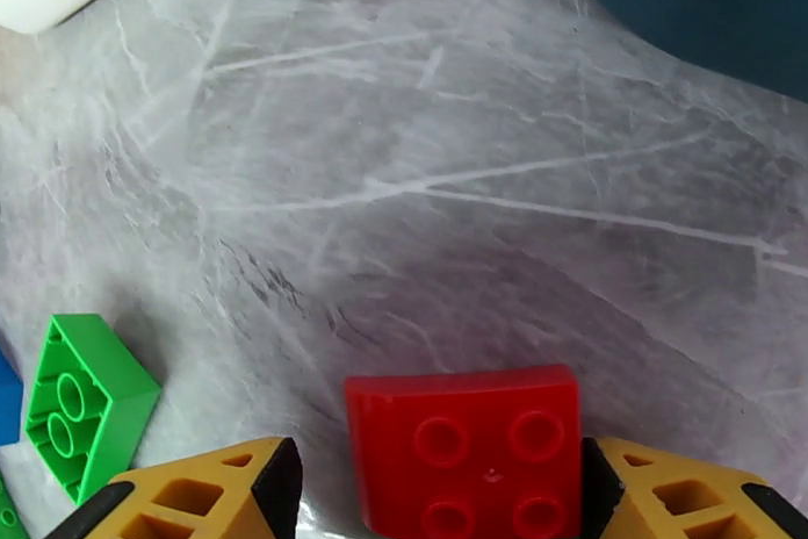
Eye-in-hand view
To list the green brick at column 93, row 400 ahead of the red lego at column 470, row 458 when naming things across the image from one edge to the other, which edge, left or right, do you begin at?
Left
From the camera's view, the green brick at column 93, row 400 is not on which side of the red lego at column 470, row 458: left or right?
Right
